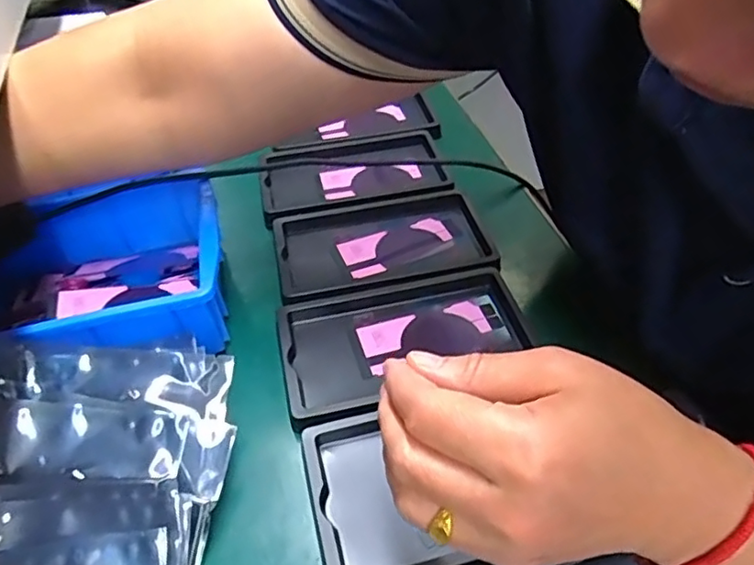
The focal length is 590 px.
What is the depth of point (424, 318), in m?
0.38
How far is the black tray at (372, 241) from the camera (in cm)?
45.7
